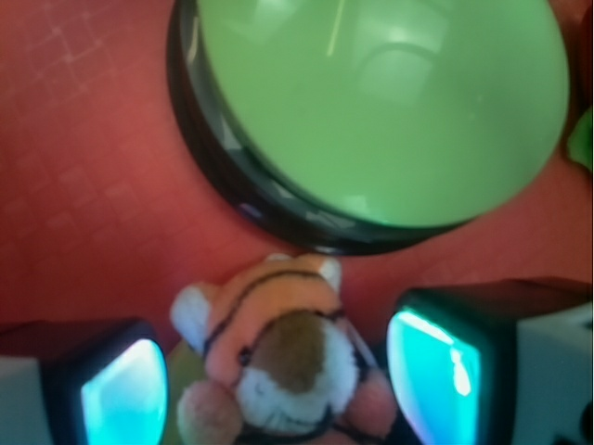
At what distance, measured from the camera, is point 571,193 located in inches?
3.69

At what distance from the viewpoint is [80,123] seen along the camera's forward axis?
0.071 metres

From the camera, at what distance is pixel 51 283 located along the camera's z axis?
72 millimetres

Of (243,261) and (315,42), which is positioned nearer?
(315,42)

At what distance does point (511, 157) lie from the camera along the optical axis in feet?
0.166

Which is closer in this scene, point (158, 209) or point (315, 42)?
point (315, 42)

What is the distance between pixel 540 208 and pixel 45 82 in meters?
0.145

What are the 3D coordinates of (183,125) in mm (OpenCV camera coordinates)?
(-23, -24, 70)

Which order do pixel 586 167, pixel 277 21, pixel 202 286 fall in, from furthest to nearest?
pixel 586 167 → pixel 202 286 → pixel 277 21

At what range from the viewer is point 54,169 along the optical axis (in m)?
0.071

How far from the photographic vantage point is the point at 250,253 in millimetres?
79

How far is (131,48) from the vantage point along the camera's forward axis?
0.236 ft

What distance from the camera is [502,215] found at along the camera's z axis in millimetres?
90

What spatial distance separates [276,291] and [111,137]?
0.180 feet

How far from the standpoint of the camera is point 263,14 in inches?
1.70

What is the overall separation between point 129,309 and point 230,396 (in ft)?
0.129

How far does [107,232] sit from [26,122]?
1.32 inches

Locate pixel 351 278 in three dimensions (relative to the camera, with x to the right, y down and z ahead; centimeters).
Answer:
(1.9, 1.4, 8.3)

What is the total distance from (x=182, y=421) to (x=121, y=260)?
0.137 ft

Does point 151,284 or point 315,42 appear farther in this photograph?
point 151,284

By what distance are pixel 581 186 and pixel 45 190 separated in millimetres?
162

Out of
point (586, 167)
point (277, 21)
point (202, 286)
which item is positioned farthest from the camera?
point (586, 167)

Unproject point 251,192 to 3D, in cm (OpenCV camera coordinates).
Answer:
(-0.6, -0.7, 6.1)
